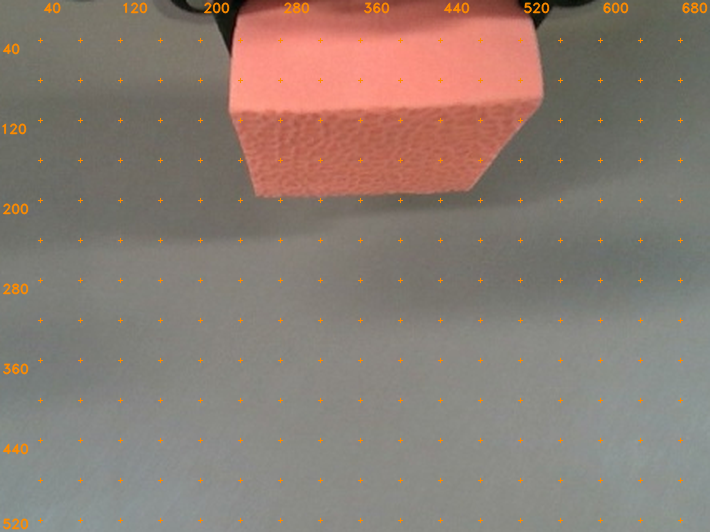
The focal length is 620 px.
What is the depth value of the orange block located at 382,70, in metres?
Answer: ~0.120 m
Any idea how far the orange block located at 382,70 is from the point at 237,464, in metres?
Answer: ~0.156 m
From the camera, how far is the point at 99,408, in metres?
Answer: ~0.222 m
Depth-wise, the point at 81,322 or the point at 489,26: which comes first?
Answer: the point at 489,26
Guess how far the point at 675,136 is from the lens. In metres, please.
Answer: ~0.260 m
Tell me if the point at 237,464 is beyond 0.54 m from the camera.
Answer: no
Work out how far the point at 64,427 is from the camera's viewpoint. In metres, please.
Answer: ~0.220 m
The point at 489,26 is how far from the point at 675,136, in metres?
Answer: ~0.173 m
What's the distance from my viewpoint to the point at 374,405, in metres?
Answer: ~0.227 m
